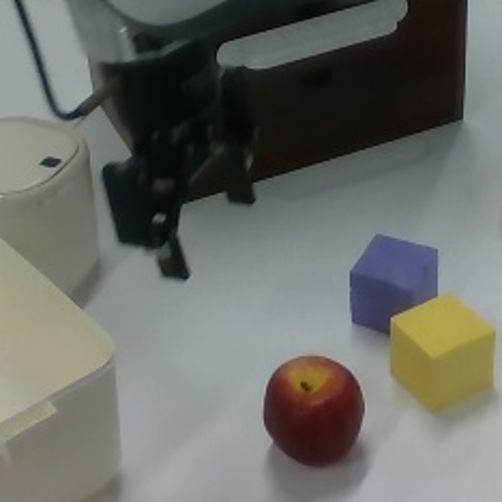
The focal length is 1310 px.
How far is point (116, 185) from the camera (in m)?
0.83
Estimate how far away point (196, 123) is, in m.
0.87
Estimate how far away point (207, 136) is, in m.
0.89
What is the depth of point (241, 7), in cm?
65.9
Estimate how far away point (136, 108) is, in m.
0.83
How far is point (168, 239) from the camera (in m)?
0.86
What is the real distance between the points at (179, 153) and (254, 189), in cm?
10.2
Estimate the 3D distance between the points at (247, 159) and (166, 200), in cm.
9.3
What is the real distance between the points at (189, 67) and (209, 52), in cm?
2.2
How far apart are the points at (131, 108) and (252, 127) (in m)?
0.13
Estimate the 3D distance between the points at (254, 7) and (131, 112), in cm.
19.3
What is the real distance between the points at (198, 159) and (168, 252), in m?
0.07
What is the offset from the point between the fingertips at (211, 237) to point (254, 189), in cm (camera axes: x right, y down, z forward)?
3.1, -3.2, 1.9
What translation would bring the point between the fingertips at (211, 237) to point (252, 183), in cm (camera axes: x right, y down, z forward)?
2.9, -3.7, 1.6
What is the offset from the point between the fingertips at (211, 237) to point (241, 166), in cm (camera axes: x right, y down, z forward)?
2.1, -5.0, 0.8
